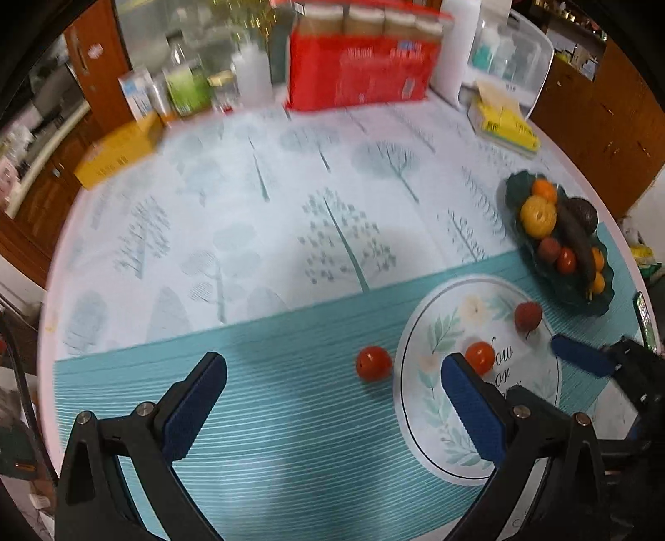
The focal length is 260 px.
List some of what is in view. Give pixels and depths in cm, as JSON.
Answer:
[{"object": "white floral plate", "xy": [441, 333], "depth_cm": 20.0}, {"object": "red tomato", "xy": [481, 357], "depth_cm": 16.8}, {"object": "dark red fruit", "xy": [528, 317], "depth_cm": 18.4}, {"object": "dark green dish", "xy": [514, 187], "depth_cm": 27.2}]

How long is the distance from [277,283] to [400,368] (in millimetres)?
125

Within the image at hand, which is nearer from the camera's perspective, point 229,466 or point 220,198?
point 229,466

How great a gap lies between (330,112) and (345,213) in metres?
0.235

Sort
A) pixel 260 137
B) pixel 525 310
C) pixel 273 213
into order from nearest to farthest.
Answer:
pixel 525 310 < pixel 273 213 < pixel 260 137

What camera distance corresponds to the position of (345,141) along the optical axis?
325 millimetres

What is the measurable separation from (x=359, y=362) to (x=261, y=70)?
0.464m

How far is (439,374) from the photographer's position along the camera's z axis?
0.183 meters

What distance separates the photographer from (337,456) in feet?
0.501

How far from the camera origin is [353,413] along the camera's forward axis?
169 millimetres

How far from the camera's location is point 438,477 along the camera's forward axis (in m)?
0.141

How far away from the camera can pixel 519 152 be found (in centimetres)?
35.5

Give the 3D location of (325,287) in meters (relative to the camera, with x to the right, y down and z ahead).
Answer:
(-0.006, 0.014, 0.219)

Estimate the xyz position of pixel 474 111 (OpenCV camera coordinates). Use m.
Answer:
(0.275, -0.313, 0.371)

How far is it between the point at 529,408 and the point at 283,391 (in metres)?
0.164

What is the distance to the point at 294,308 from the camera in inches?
8.20

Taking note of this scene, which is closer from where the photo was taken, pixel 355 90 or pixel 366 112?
pixel 355 90

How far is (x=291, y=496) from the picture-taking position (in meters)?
0.134
